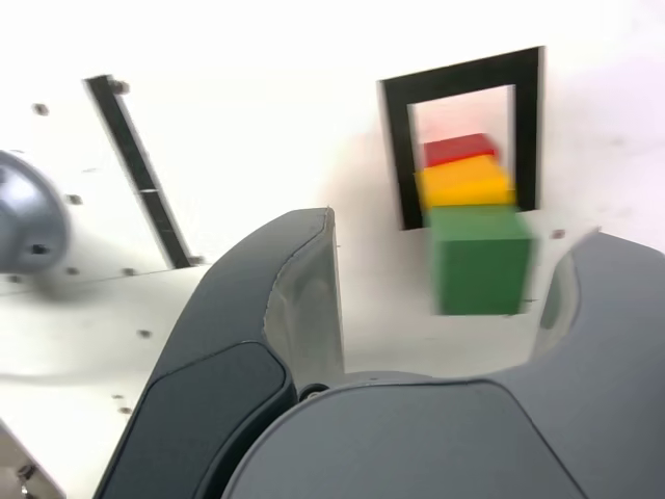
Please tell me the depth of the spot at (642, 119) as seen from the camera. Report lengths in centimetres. 25 centimeters.
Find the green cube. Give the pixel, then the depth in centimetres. (481, 259), 18 centimeters
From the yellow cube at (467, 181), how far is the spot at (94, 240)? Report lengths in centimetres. 29 centimeters.
